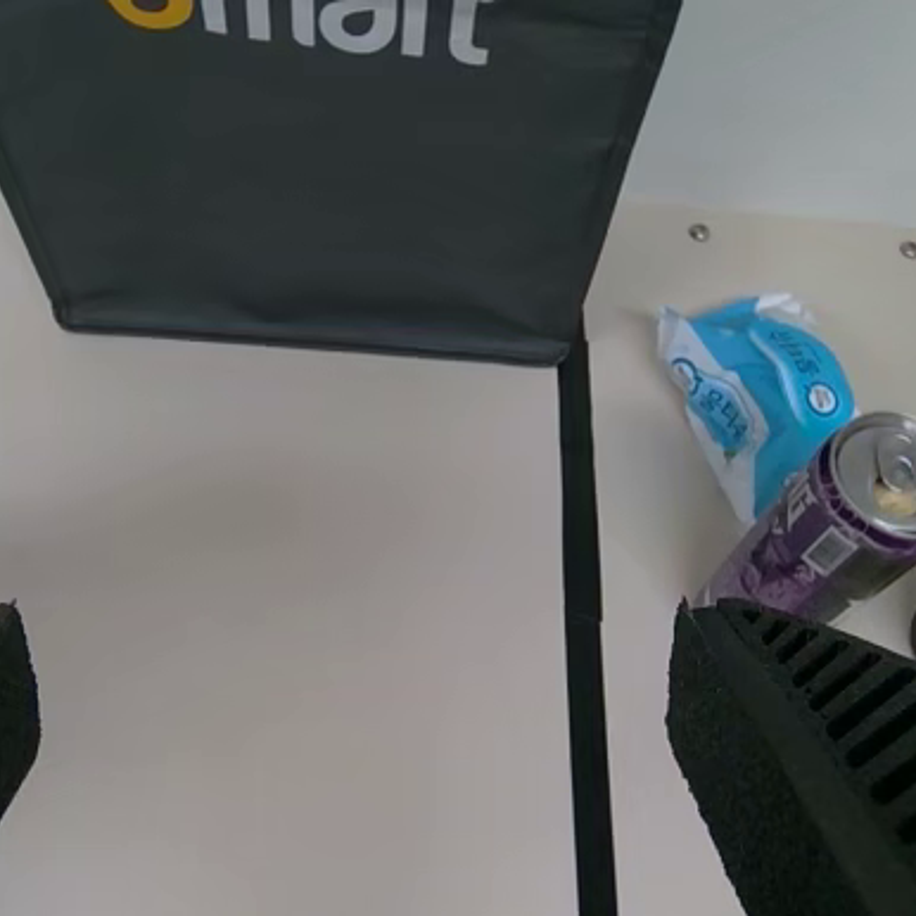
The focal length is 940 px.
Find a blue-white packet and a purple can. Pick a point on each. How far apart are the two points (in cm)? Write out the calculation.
Blue-white packet: at (762, 385), depth ≈ 47.2 cm
Purple can: at (879, 499), depth ≈ 33.9 cm
Gap in the image plane ≈ 6.8 cm
Depth gap = 47.2 − 33.9 = 13.3 cm
Total distance = √(gap in the image plane² + depth gap²) = √(6.8² + 13.3²) = 14.9 cm
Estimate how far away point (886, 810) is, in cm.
7.6
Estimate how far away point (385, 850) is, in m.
0.415
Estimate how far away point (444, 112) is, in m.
0.391
